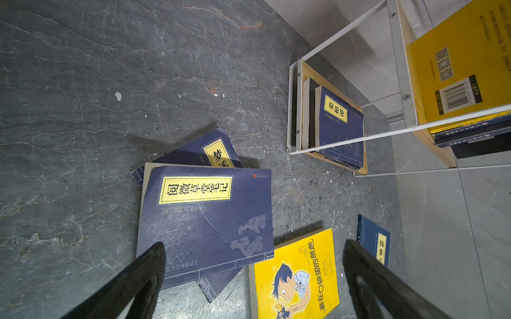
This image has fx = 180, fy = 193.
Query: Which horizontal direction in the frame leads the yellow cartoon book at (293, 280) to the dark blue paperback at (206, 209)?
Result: left
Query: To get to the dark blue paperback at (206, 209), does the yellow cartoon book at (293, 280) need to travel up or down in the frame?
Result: up
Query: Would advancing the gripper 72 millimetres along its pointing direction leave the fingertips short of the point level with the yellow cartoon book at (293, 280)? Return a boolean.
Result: true
